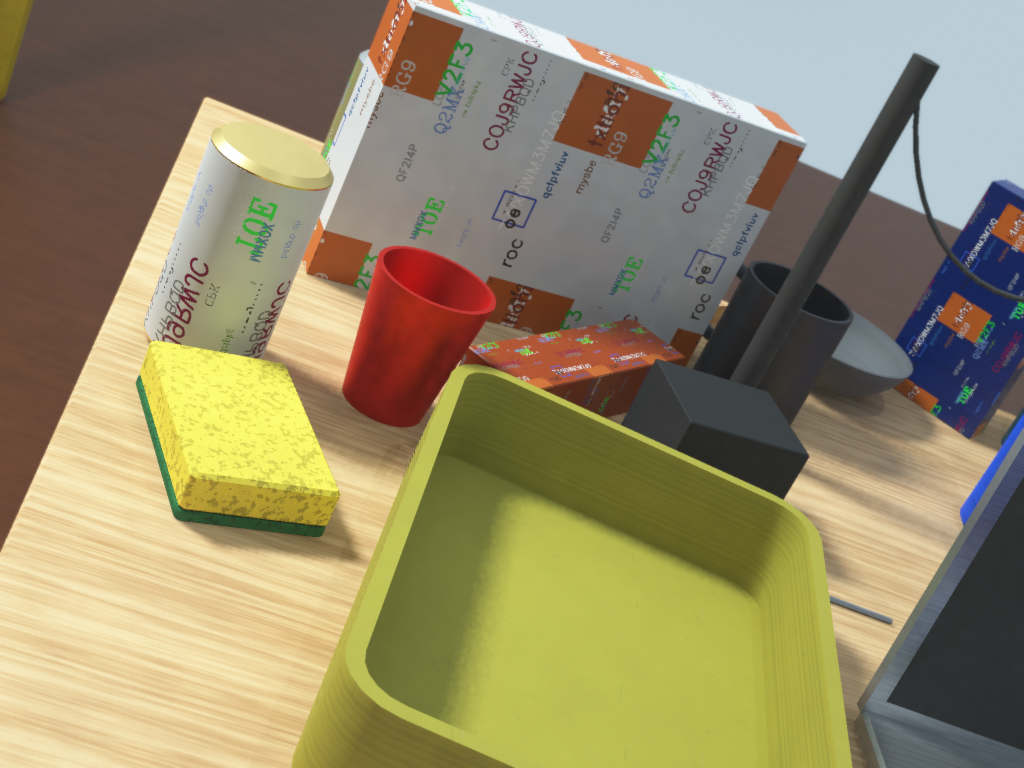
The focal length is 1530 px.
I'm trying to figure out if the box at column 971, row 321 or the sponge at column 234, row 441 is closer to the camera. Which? The sponge.
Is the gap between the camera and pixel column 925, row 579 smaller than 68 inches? Yes.
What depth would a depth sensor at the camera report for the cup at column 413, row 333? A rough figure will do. ~32 inches.
